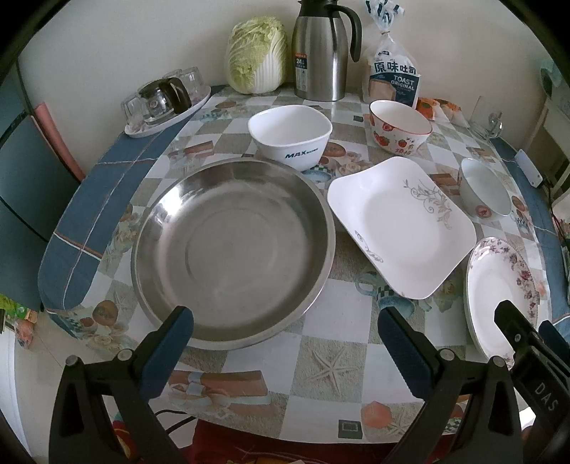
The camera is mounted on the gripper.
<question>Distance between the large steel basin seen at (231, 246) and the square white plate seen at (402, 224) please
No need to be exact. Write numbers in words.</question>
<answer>two hundred twelve millimetres</answer>
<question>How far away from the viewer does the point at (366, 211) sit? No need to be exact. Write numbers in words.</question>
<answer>two hundred fifty-five millimetres</answer>
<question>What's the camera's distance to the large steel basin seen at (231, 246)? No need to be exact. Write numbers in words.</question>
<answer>two hundred fifty millimetres</answer>
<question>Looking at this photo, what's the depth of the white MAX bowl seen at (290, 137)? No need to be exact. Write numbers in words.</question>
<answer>three hundred thirty-five millimetres</answer>
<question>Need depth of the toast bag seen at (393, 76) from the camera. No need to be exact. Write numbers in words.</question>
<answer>three hundred twenty-three millimetres</answer>
